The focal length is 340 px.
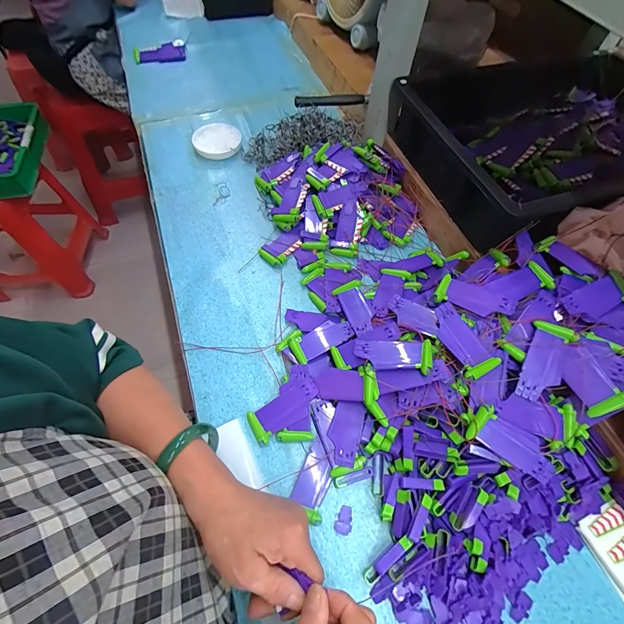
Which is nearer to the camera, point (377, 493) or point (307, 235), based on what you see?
point (377, 493)

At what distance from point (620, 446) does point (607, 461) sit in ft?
0.078

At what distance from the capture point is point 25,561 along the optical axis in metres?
0.168

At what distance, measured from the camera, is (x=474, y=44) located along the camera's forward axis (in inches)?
22.90

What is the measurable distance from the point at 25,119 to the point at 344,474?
1.451 m

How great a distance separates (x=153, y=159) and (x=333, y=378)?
561mm

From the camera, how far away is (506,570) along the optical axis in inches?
12.96

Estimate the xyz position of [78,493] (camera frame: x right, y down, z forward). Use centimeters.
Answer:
(-14.6, 11.3, 20.9)

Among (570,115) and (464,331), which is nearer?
(464,331)

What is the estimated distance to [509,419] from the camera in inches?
14.11

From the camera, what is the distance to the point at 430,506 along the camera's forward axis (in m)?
0.345

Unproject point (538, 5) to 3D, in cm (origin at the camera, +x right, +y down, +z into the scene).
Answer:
(51.4, -69.7, 76.4)

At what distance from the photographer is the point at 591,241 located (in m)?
0.425

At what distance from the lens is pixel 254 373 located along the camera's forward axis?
440 millimetres

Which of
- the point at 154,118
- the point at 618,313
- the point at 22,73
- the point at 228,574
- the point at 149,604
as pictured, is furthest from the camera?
the point at 22,73

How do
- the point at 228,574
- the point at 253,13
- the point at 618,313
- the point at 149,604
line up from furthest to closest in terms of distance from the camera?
the point at 253,13, the point at 618,313, the point at 228,574, the point at 149,604

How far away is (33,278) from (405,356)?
4.662ft

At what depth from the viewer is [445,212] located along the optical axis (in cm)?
50.9

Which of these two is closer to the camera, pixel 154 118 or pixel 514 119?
pixel 514 119

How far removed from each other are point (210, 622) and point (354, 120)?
0.747m

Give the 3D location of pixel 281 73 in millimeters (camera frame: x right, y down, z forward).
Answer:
(-75, -591, 832)

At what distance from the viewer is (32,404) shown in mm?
224

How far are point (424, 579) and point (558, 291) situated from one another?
0.354m
